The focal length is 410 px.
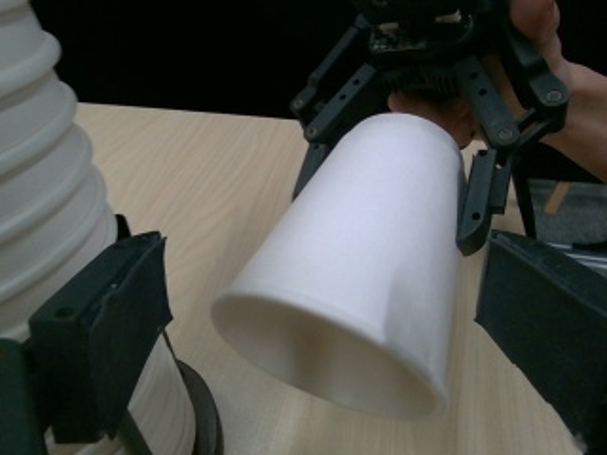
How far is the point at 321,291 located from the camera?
0.12 m

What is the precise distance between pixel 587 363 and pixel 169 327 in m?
0.25

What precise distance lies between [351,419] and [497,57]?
0.627ft

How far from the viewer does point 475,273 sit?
1.001 feet

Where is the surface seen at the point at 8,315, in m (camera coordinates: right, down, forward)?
(-0.070, 0.021, 0.093)

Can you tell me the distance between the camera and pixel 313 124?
0.21 m

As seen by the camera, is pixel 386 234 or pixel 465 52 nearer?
pixel 386 234

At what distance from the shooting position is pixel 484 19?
0.18 metres

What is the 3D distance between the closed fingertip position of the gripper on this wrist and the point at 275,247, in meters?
0.03

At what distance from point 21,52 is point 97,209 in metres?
0.04

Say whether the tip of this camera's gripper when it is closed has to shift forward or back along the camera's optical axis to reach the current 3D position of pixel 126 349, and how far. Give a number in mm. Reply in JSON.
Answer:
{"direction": "back", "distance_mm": 39}

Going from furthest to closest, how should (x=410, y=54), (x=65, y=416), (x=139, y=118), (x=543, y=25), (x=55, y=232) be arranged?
(x=139, y=118) > (x=410, y=54) > (x=543, y=25) > (x=55, y=232) > (x=65, y=416)

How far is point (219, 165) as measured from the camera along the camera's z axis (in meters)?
0.43

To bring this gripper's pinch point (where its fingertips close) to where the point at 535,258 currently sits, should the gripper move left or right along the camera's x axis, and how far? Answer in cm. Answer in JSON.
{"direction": "right", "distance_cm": 3.6}

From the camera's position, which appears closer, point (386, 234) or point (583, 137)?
point (386, 234)

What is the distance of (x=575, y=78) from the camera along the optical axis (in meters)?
0.24

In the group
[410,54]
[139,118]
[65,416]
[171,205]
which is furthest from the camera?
[139,118]

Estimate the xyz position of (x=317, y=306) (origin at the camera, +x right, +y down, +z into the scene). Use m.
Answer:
(0.004, 0.021, 0.113)

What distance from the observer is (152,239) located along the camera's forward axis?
0.294 ft

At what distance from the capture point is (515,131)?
165mm

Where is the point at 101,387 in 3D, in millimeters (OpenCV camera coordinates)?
(-33, 26, 66)

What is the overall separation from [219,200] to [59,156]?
0.918 feet

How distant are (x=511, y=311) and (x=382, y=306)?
0.138ft

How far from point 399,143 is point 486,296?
9.4 centimetres

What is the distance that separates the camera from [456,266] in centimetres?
15.5

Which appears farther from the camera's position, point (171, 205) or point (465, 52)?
point (171, 205)

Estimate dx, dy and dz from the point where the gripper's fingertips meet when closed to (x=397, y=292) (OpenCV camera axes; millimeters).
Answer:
(24, 12, 9)
